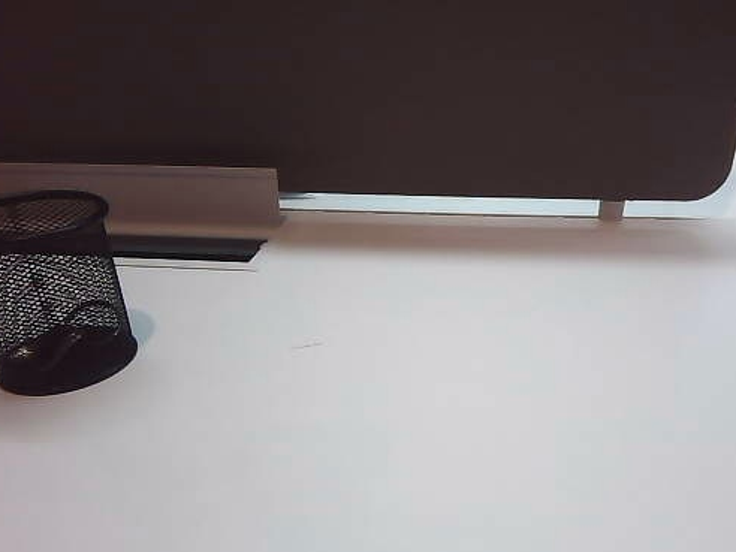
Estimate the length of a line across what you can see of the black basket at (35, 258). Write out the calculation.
Physical span ≈ 12.7 cm
Edges: (23, 194), (64, 391)
Apparent span = √((64 − 23)² + (391 − 194)²) = 201 px
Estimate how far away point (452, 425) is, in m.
0.382
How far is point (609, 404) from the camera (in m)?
0.399
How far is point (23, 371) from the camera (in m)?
0.406
